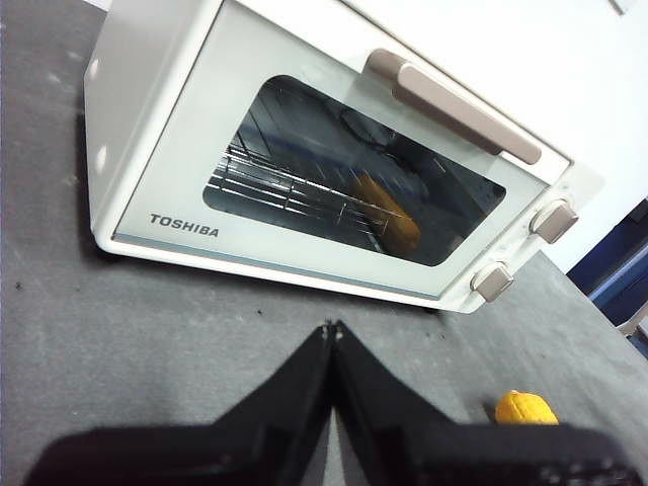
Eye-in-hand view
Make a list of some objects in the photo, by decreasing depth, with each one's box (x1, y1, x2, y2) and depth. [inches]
1. yellow toy: [495, 390, 559, 424], 15.0 in
2. white toaster oven: [84, 0, 600, 312], 8.9 in

